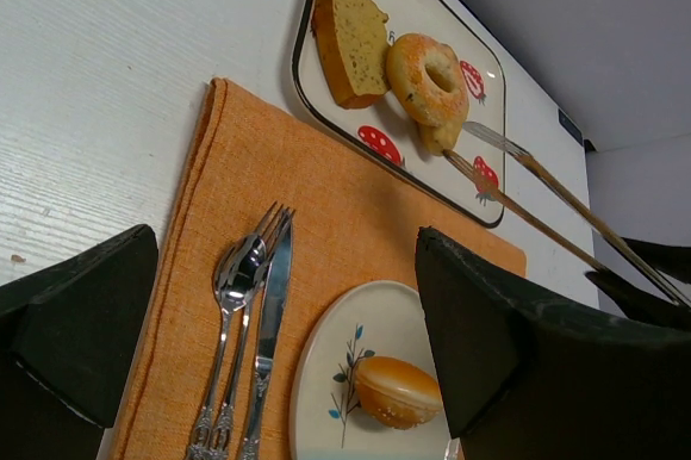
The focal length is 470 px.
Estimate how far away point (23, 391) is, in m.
0.079
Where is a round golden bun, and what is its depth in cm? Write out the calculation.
Pixel: (398, 393)
Edge pixels: (356, 368), (433, 416)
Size in pixels = √((433 - 356)² + (416 - 368)²) = 91 px
True size ≈ 6.7 cm
Depth = focal length · true size / size in pixels = 470 · 6.7 / 91 = 34.6 cm
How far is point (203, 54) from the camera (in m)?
0.355
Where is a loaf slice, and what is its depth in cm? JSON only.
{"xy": [348, 22], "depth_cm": 43.5}
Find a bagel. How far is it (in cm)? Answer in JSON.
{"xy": [424, 75], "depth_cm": 44.4}
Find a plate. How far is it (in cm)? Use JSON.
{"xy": [377, 317], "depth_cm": 40.4}
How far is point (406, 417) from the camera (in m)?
0.340
